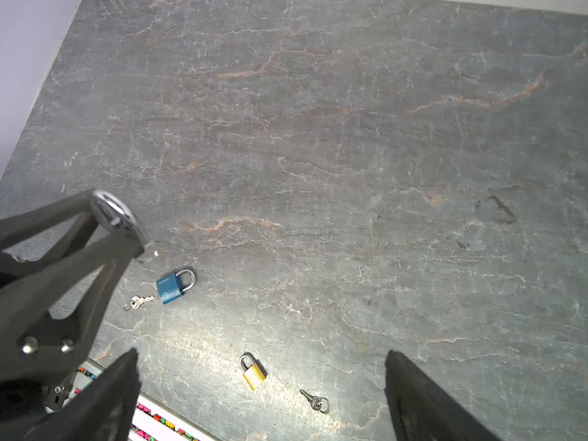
- Would telling the robot to swing its gripper leftward in the camera frame send it away from it or toward it, with respect to the blue padlock at pixel (172, 289)?
- toward it
- After applying np.flipud to the image, which would appear higher, the gold padlock at pixel (253, 374) or the blue padlock at pixel (172, 289)?
- the gold padlock
